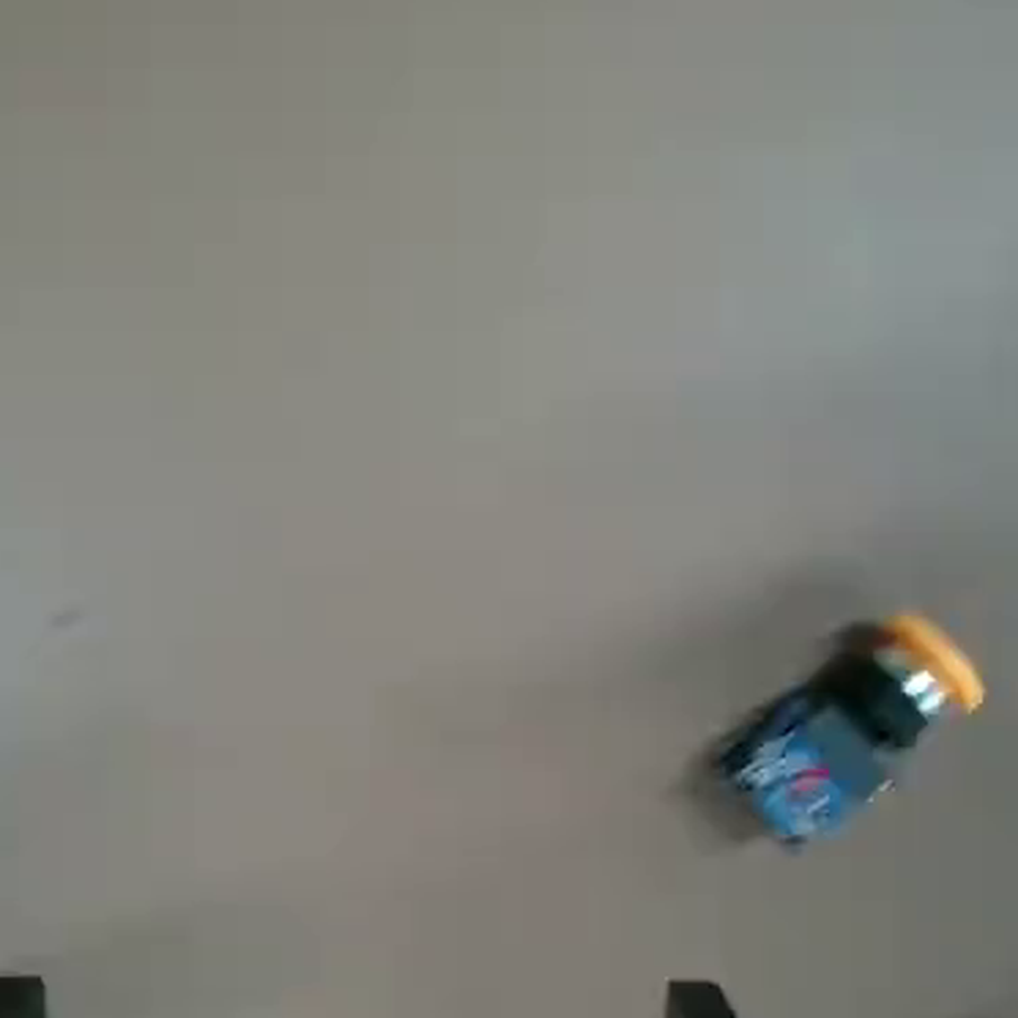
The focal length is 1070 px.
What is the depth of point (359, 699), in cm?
34.6
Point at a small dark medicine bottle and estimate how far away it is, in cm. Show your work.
Location: (816, 748)
Edge pixels: (753, 805), (954, 640)
Apparent span = sqrt((954 - 753)^2 + (805 - 640)^2) = 260 px
True span: about 7.8 cm
Depth = focal length * true span / apparent span = 1070 * 7.8 / 260 = 32.1 cm
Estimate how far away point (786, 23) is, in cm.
32.5
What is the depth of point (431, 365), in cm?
33.4
